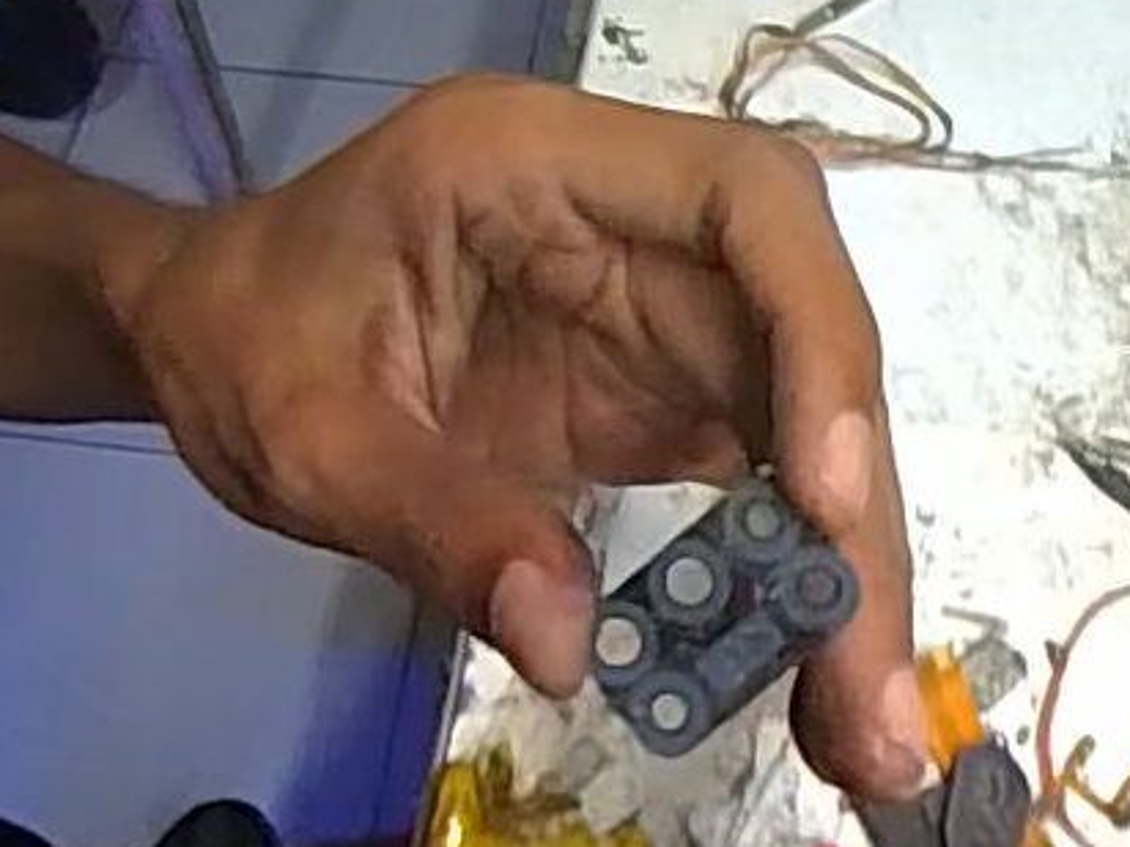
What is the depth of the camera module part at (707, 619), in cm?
16.7
